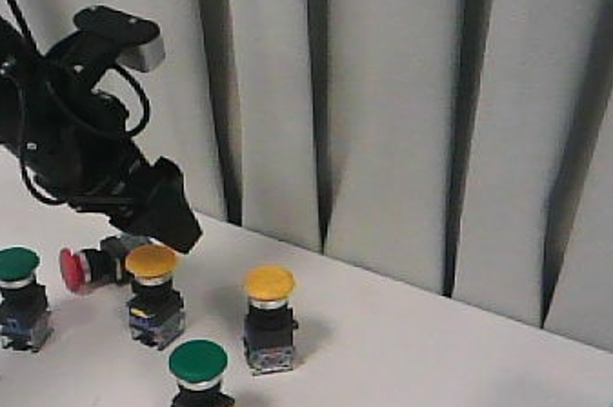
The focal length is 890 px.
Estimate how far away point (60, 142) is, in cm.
51.5
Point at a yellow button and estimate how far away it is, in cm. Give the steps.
Position in the image: (270, 282)
Endpoints: (244, 283), (293, 283)
Apparent size = 293 - 244 = 49 px
Real size ≈ 3.5 cm
Depth = focal length × real size / apparent size = 890 × 3.5 / 49 = 63.6 cm
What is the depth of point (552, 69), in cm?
58.2
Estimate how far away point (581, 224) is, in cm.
63.8
